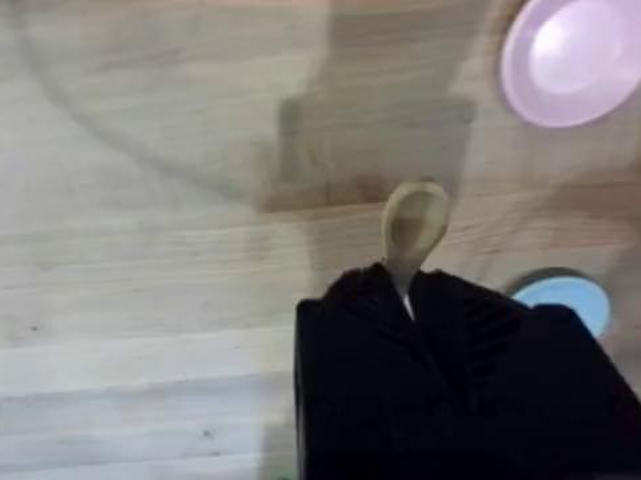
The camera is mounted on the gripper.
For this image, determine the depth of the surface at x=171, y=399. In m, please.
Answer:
0.378 m
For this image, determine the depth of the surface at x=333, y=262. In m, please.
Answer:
0.326 m
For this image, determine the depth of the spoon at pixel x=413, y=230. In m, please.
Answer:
0.194 m
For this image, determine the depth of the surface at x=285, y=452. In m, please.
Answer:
0.421 m
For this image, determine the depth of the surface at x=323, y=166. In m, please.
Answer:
0.290 m
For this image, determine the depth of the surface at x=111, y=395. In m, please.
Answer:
0.371 m
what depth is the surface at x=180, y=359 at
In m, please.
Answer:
0.358 m
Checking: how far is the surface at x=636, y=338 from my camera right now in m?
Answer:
0.381 m
